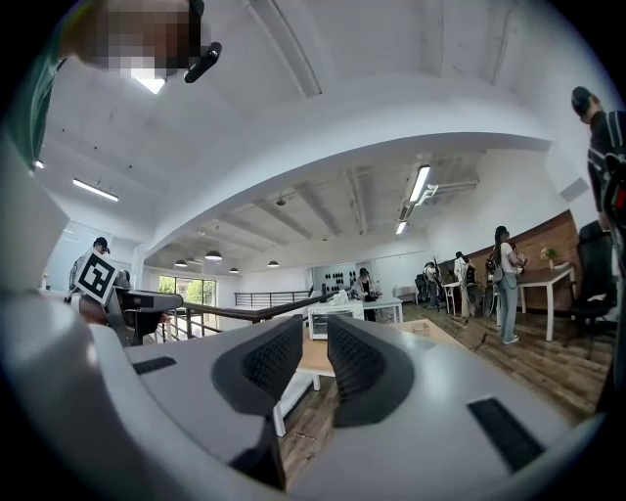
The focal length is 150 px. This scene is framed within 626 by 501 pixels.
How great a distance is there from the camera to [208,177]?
6.140 feet

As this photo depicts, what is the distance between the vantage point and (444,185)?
7.850 ft

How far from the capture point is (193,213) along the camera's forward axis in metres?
1.80

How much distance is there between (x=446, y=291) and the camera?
3.17 metres

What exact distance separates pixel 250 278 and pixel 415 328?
7683 millimetres

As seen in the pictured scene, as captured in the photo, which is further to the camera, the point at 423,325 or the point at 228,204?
the point at 228,204

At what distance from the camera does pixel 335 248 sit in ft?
22.39

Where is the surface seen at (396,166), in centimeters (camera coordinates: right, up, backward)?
(179.2, 176.3, -286.0)

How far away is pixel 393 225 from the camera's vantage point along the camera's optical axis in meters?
6.04

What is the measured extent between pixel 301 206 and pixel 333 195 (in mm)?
1197

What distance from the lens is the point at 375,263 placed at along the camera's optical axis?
20.462 feet

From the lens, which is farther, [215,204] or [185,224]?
[185,224]

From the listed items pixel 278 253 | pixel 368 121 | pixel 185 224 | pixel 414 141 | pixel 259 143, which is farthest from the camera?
pixel 278 253

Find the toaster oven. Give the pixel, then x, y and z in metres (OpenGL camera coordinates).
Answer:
(319, 321), at (0.020, -0.606, -1.095)

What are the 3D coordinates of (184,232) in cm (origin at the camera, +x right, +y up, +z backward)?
(-240.3, 23.1, -214.4)

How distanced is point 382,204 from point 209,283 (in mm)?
8578

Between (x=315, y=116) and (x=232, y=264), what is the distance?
312.65 inches

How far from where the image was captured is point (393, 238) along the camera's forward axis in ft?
19.93
